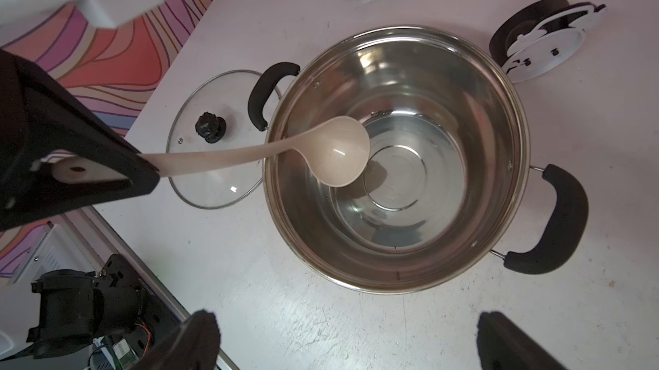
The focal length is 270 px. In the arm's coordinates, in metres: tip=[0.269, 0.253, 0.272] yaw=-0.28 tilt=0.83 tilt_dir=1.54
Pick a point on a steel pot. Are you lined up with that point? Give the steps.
Steel pot: at (493, 132)
Spot straight below the gripper: (398, 297)
Error right in the picture: about 0.101 m
Error up in the picture: about 0.149 m
Picture right, in the arm's axes = (cos(yaw), sin(yaw)) = (cos(-0.28), sin(-0.28)) = (0.961, -0.276)
Picture up, in the arm's axes = (-sin(yaw), cos(yaw)) = (0.276, 0.961)
Move = error right * picture right + error up * picture up = 0.101 * (0.961, -0.276) + 0.149 * (0.276, 0.961) = (0.138, 0.115) m
Goal = tip + move = (0.269, 0.253) + (0.138, 0.115) = (0.407, 0.368) m
Length of the move = sqrt(0.138^2 + 0.115^2) = 0.180 m
Lined up (within 0.02 m)? 0.180 >= 0.02, so no
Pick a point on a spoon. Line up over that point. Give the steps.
Spoon: at (338, 159)
Spot straight below the gripper: (398, 297)
Error right in the picture: about -0.075 m
Error up in the picture: about 0.146 m
Picture right, in the arm's axes = (cos(yaw), sin(yaw)) = (cos(-0.28), sin(-0.28)) = (0.961, -0.276)
Picture up, in the arm's axes = (-sin(yaw), cos(yaw)) = (0.276, 0.961)
Move = error right * picture right + error up * picture up = -0.075 * (0.961, -0.276) + 0.146 * (0.276, 0.961) = (-0.032, 0.161) m
Goal = tip + move = (0.269, 0.253) + (-0.032, 0.161) = (0.237, 0.414) m
Length of the move = sqrt((-0.032)^2 + 0.161^2) = 0.164 m
Lined up before moving (within 0.02 m)? 0.164 >= 0.02, so no
